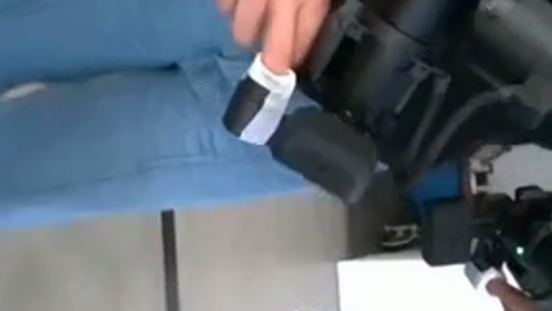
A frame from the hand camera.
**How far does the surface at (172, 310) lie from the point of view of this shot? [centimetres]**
166 centimetres

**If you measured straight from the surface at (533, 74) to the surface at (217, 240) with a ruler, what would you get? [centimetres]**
166 centimetres

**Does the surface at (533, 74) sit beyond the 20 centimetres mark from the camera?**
Yes

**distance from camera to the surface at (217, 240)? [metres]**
1.90 metres

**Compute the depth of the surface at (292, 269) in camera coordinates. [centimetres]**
238 centimetres

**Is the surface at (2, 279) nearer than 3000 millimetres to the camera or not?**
Yes

